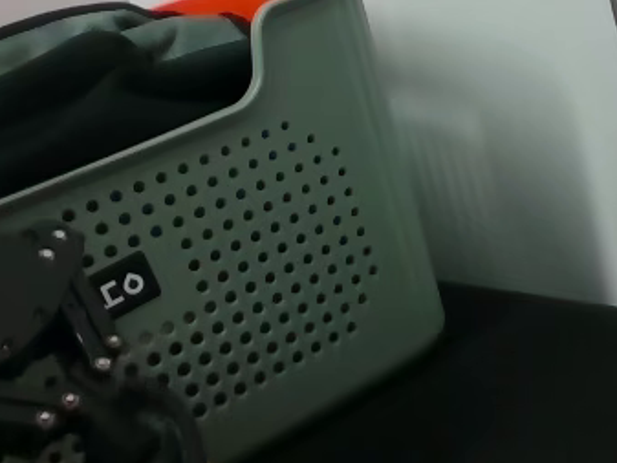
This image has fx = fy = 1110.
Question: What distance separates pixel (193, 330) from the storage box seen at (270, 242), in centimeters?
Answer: 5.1 centimeters

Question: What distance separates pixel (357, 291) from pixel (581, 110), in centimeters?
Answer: 15.3 centimeters

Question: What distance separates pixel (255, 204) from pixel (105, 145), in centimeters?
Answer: 7.1 centimeters

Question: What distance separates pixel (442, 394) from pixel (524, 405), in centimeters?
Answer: 4.8 centimeters

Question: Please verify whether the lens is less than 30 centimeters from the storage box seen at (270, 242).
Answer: nope

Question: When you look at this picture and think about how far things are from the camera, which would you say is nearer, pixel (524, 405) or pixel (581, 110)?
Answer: pixel (524, 405)

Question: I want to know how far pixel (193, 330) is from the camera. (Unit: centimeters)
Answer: 48.8 centimeters

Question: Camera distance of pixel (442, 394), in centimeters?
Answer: 52.0 centimeters

